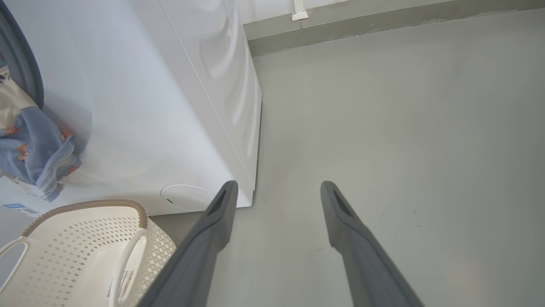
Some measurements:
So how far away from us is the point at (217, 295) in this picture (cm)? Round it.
36 centimetres

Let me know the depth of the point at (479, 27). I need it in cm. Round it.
69 centimetres

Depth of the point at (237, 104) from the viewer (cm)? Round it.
41 centimetres

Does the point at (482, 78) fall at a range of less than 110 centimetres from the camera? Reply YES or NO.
YES

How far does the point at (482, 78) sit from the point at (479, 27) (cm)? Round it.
33 centimetres

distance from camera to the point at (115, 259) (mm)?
446 millimetres

